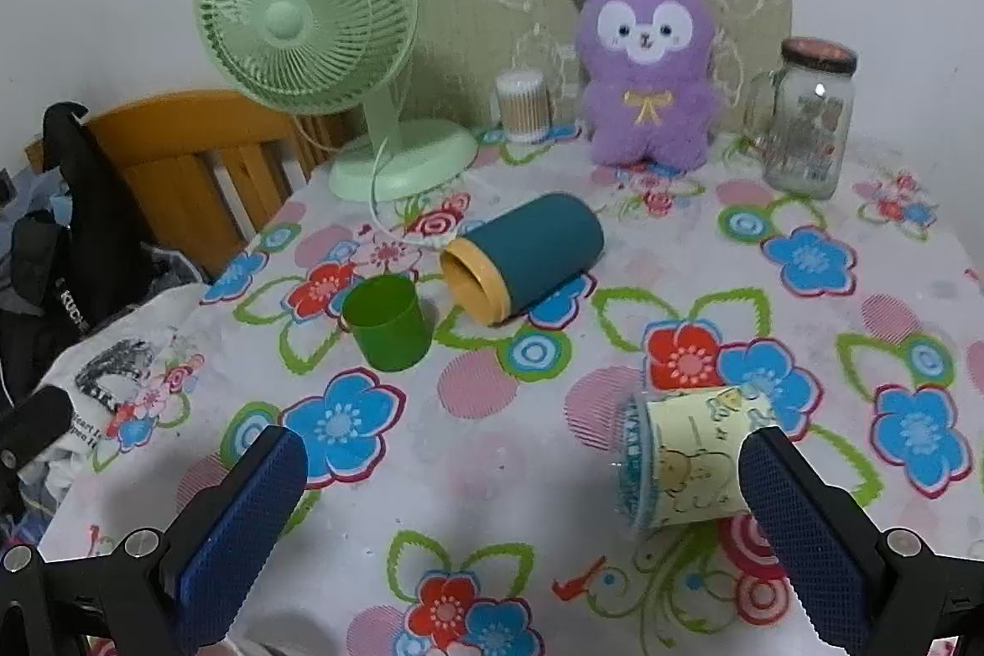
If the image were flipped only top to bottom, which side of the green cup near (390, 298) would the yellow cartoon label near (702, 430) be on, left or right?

Right.

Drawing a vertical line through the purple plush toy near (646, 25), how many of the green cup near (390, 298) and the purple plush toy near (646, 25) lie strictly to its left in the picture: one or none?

One.

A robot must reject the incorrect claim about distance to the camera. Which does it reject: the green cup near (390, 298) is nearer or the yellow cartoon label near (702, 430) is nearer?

The green cup is nearer.

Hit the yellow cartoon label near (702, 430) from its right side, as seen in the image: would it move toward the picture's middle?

Yes.

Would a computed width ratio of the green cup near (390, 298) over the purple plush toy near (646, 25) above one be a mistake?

Yes.

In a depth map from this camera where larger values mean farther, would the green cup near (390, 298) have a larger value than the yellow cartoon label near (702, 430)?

Yes.

